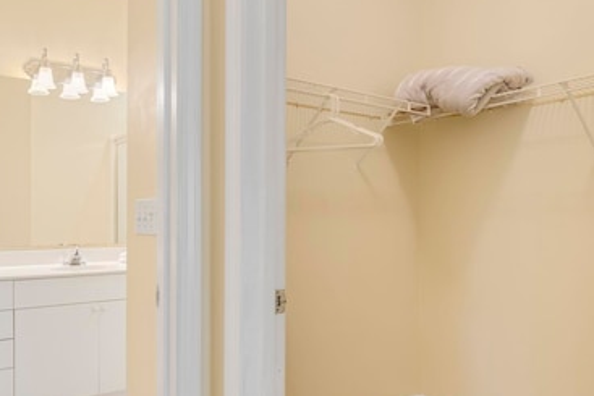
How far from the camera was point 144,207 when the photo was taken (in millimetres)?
1391

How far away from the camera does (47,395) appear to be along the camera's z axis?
2400 mm

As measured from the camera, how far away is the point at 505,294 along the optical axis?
2.53m

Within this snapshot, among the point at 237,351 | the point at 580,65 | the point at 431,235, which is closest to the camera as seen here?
the point at 237,351

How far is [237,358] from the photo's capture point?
110cm

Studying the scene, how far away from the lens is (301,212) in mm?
2267

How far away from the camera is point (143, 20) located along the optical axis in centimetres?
146

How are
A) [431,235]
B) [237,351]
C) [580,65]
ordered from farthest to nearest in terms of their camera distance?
[431,235]
[580,65]
[237,351]

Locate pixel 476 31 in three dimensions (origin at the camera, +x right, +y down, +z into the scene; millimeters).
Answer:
(853, -811, 2661)

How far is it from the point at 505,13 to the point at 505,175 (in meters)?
0.76

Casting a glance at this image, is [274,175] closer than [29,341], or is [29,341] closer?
[274,175]

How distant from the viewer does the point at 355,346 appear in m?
2.48

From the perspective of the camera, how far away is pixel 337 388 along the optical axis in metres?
2.41

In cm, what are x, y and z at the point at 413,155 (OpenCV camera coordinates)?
(60, -22, 283)

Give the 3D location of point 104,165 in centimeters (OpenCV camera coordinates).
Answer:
(-127, -21, 313)

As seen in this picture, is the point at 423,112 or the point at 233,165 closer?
the point at 233,165

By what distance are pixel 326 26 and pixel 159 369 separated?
179 cm

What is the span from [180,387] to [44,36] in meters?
2.69

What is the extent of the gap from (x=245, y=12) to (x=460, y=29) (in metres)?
1.88

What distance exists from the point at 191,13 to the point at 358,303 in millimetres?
1701

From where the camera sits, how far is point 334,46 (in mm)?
2439

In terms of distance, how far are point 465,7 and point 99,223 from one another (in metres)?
2.42

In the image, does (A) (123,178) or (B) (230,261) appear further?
(A) (123,178)
